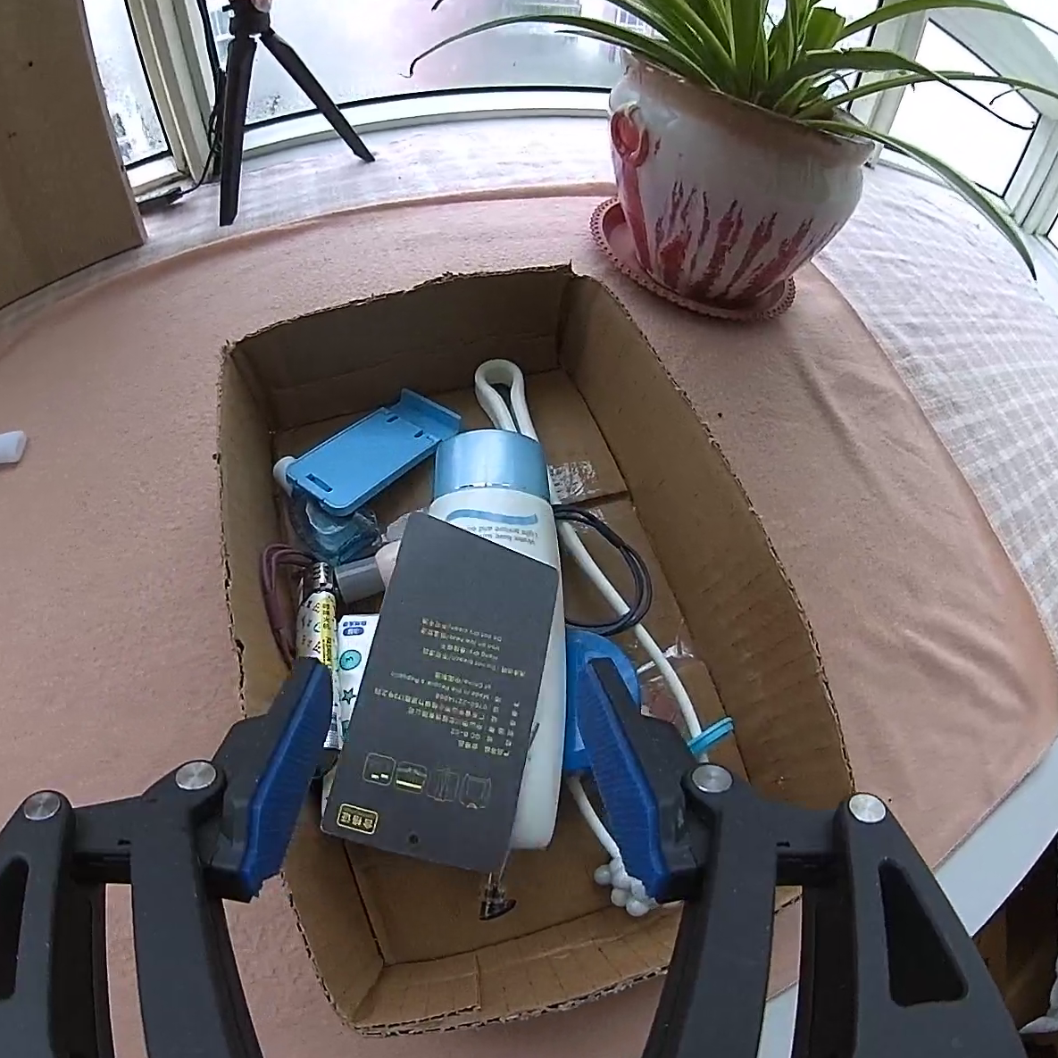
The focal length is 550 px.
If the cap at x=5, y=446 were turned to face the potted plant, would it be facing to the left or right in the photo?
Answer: Right.
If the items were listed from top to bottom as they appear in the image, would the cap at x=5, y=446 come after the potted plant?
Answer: Yes.
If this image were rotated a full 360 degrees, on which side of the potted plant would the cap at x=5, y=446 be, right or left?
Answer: Left.
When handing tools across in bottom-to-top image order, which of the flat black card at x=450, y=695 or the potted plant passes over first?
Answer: The flat black card.
